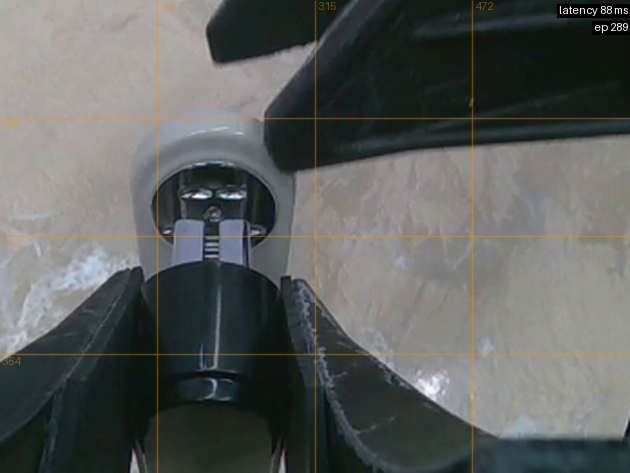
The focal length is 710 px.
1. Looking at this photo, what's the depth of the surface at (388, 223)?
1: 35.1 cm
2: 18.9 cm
1
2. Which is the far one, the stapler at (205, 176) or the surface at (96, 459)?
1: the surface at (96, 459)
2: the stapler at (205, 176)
2
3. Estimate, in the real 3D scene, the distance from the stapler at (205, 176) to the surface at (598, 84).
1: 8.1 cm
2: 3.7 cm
1
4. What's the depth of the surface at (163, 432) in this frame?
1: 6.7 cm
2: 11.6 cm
2
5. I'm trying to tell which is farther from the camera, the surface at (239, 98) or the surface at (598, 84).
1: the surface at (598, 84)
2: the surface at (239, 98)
2
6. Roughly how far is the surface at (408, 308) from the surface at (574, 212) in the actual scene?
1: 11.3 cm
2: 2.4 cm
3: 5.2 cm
1
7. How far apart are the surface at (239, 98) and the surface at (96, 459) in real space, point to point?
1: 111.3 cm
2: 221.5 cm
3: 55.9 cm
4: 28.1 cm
4
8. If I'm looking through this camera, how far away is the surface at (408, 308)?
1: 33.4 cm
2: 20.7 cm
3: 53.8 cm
1
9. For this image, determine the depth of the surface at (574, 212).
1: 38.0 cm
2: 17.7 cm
1
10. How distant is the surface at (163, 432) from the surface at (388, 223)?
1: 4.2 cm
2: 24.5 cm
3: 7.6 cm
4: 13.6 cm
2
